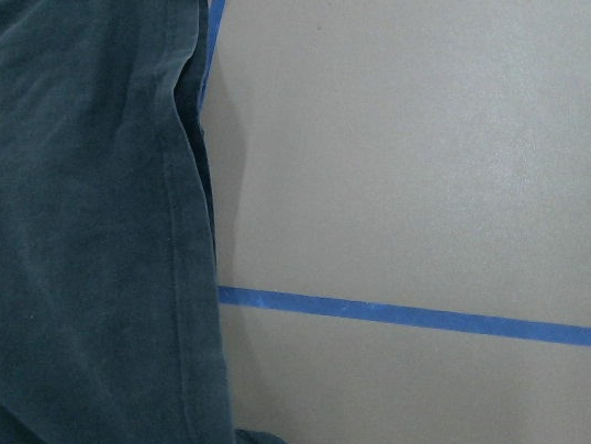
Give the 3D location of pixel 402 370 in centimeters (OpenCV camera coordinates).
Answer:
(5.6, 7.8, 26.3)

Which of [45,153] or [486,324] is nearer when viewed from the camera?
[486,324]

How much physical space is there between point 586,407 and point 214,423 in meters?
0.185

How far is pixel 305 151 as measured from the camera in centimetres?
31.4

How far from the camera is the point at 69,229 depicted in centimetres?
30.1

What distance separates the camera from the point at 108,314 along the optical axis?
284 mm

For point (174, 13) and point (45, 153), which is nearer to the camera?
point (45, 153)

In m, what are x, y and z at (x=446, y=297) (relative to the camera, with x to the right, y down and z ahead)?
(0.082, 0.041, 0.274)

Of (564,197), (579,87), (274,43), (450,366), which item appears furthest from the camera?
(274,43)

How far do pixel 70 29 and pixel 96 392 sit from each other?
0.789 feet

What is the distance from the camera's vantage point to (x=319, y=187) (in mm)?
304

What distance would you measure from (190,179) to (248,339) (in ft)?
0.335

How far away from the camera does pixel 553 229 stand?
28.0cm

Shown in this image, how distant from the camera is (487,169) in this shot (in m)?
0.296

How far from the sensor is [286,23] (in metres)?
0.348

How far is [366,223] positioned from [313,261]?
3.8 cm

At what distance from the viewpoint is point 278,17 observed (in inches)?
13.82

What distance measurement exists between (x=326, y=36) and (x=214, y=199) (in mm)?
134

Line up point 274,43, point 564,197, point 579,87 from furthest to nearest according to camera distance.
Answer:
point 274,43
point 579,87
point 564,197

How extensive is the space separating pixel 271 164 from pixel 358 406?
14.9 cm

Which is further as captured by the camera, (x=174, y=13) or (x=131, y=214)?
(x=174, y=13)

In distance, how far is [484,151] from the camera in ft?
0.985

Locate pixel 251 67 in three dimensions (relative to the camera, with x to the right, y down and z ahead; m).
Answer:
(-0.029, -0.103, 0.340)
